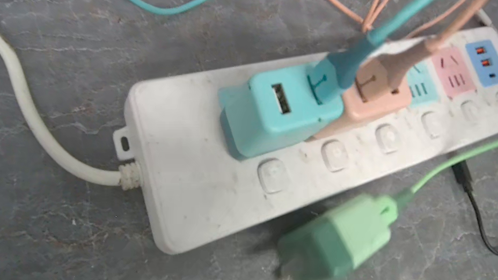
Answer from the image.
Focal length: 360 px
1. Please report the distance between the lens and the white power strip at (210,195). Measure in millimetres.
172 millimetres
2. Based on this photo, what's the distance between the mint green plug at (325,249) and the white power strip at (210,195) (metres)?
0.061 metres
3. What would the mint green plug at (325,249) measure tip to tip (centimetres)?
7.4 centimetres
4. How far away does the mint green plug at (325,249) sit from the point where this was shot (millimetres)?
176 millimetres
